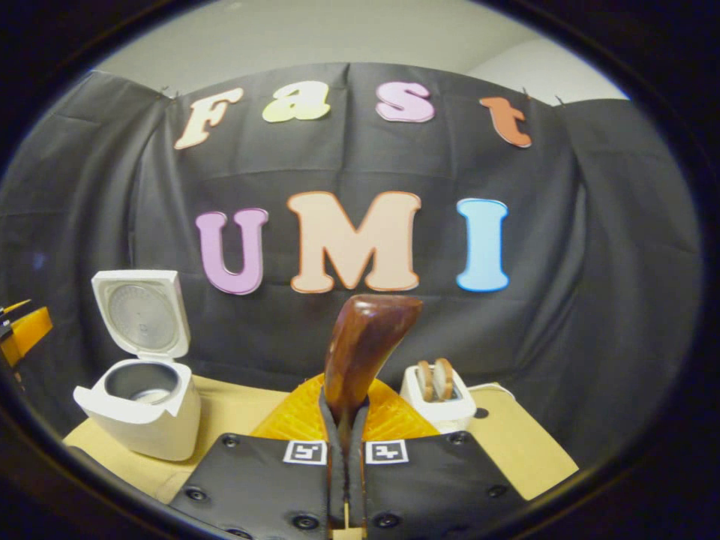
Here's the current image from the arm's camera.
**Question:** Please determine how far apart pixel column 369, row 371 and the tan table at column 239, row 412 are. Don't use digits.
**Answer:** sixty centimetres

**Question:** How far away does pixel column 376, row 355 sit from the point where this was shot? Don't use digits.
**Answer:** nine centimetres

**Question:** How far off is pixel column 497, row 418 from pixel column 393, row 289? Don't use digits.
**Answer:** fifty-two centimetres

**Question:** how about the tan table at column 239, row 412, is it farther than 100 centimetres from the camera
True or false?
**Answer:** false

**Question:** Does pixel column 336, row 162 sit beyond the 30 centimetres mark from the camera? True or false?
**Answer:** true

